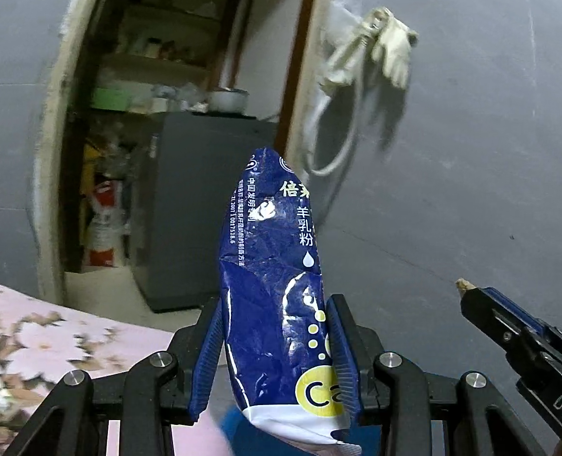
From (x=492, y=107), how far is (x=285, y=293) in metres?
0.68

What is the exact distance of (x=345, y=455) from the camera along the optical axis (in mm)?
83

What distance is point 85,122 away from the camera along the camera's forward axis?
1.17 meters

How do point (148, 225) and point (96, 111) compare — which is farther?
point (96, 111)

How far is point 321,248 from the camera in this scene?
987 mm

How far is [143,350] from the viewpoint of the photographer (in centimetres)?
33.4

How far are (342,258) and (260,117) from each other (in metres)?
0.88

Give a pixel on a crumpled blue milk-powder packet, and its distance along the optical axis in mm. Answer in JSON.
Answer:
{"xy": [272, 269], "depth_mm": 119}

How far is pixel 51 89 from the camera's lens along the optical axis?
0.48 meters

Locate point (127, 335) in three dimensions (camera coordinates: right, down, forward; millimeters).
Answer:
(-208, 147, 348)

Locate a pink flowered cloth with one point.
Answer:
(4, 361)

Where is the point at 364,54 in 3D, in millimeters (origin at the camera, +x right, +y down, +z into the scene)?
(233, -479, 701)

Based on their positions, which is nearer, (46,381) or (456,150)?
(46,381)

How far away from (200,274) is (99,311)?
494 mm

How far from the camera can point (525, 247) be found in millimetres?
453

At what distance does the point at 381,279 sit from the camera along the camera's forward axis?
2.549 ft

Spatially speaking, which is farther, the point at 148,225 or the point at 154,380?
the point at 148,225

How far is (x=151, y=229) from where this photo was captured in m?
1.08

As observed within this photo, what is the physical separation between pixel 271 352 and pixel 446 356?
2.233 ft
